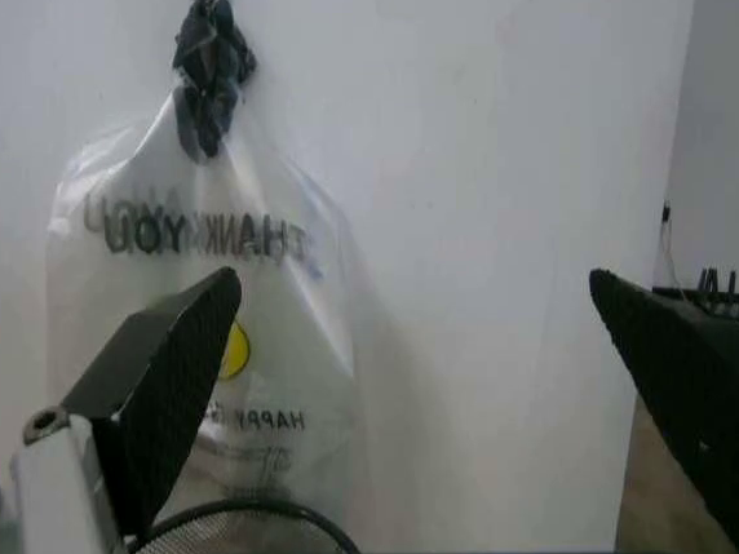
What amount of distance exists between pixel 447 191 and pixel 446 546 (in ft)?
1.078

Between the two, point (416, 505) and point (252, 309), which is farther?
point (416, 505)

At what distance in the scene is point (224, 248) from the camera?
16.35 inches

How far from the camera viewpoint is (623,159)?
0.454 meters

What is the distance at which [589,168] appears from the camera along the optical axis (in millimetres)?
455

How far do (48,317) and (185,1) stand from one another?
292 mm

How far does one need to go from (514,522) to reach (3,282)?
0.649m

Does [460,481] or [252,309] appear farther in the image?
[460,481]

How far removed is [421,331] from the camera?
482mm

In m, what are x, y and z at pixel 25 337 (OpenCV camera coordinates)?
(-0.410, 0.054, 0.488)

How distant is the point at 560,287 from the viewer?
47.4 cm

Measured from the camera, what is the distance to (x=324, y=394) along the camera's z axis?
40.4cm

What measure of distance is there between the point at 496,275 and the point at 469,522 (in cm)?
23.3

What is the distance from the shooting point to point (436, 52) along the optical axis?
1.441 ft

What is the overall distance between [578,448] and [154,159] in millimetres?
540

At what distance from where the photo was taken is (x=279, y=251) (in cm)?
39.4

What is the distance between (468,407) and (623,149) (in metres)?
0.276

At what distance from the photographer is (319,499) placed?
1.349ft

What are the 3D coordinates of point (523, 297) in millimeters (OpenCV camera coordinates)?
(175, 18, 476)

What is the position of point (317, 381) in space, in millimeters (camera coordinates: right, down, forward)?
(-51, 76, 404)
